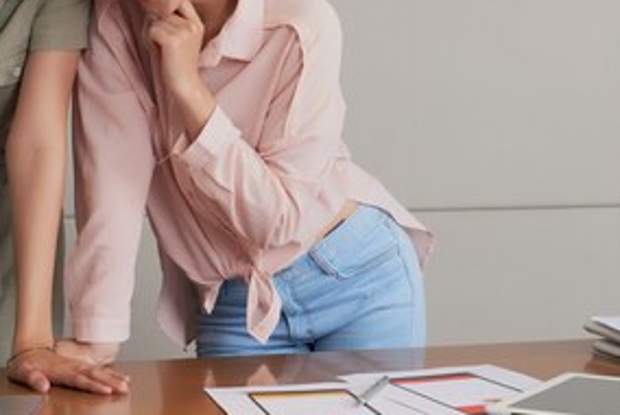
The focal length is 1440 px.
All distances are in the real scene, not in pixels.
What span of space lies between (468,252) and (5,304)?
1530 millimetres

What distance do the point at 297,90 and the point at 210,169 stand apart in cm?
19

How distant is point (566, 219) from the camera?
3.62m

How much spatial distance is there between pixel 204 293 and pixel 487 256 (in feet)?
5.11

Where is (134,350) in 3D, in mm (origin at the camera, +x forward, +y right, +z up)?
(3361, -408, -331)

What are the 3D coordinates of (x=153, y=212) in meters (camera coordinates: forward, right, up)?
(2.13, -0.23, -0.01)

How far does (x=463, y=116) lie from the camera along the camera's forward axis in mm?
3524

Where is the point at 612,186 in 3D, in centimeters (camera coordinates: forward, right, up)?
(365, 76, 5)

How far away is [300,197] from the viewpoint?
201cm

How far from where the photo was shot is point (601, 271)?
3.65m

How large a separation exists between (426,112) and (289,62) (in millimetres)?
1482

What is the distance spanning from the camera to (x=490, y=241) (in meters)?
3.58

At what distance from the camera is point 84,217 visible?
202cm

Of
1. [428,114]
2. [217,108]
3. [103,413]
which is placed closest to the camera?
[103,413]

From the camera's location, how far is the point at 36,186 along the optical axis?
198cm

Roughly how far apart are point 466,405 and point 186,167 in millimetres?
540

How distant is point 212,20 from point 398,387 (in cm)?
65

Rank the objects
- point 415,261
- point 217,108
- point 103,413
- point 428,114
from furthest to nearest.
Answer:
1. point 428,114
2. point 415,261
3. point 217,108
4. point 103,413

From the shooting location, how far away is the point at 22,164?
6.54 ft

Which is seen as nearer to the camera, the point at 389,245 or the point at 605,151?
the point at 389,245

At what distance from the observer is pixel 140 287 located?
3.33 metres

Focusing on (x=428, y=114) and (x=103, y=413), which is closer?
(x=103, y=413)

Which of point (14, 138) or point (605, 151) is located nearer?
point (14, 138)
